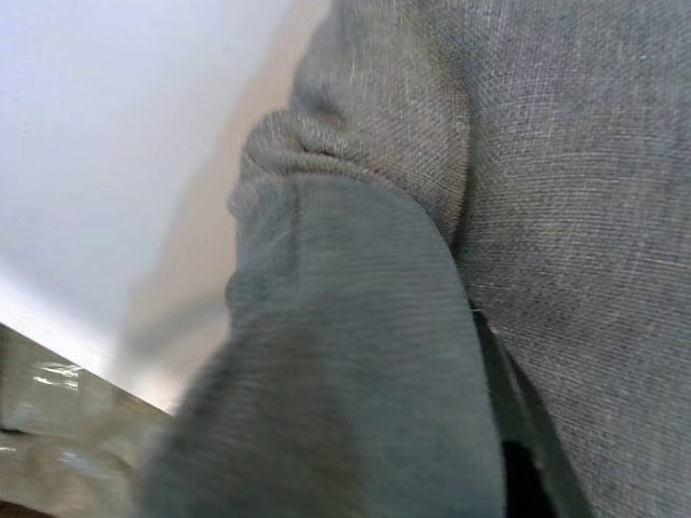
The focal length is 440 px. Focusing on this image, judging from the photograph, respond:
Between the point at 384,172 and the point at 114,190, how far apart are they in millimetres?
186

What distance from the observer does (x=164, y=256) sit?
0.788 feet

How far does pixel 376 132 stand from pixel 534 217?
37mm

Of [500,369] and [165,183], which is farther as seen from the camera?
[165,183]

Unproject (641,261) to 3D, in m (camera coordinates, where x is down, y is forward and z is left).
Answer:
(0.000, 0.082, -0.055)

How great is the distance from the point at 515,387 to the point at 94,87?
22.7 cm

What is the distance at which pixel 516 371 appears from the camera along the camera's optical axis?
2.83 inches

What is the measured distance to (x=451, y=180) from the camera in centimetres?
9.5

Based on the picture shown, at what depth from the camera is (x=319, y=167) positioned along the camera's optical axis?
3.59 inches

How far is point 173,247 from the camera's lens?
0.240 meters

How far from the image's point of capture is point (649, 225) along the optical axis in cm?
8.2

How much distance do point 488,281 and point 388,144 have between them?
0.122 ft

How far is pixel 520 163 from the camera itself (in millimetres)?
91

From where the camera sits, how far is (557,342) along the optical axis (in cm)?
9.0

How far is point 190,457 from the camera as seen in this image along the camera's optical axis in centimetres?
7.2

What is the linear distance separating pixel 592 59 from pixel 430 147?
0.113 feet

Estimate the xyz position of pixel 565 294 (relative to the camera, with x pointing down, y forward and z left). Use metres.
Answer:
(0.007, 0.088, -0.043)

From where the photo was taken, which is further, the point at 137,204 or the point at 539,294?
the point at 137,204

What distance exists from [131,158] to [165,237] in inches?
1.71

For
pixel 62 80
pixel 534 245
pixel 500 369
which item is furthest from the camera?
pixel 62 80

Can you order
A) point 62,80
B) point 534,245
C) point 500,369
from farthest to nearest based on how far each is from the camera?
1. point 62,80
2. point 534,245
3. point 500,369

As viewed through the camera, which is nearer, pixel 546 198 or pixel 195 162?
pixel 546 198

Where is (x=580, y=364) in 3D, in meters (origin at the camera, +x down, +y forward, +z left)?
(0.021, 0.087, -0.046)
